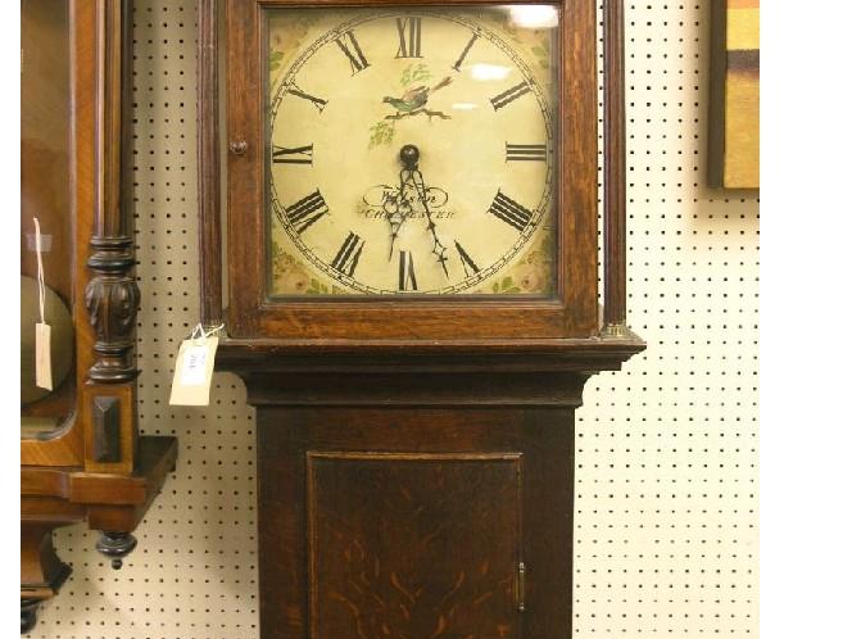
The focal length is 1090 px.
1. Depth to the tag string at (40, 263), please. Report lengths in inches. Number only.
47.4
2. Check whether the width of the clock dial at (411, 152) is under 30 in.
yep
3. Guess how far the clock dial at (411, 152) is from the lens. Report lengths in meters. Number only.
1.125
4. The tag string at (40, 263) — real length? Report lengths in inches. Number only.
4.5
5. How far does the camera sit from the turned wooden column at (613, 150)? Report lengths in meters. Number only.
1.109
